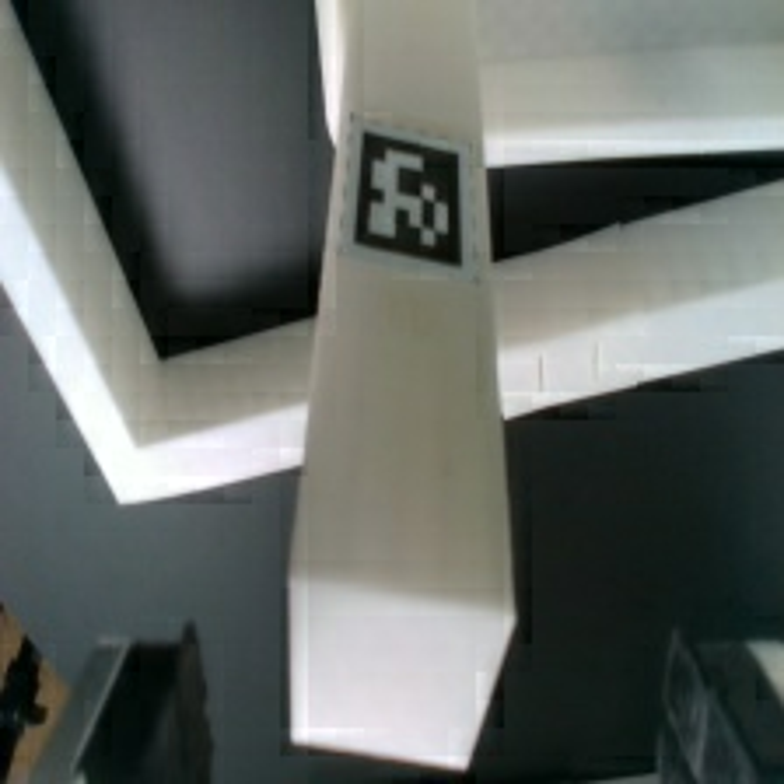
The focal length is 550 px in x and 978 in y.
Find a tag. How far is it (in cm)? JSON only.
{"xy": [414, 194], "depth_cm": 10.7}
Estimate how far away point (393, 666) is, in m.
0.08
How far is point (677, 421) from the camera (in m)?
0.27
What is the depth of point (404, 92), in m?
0.12
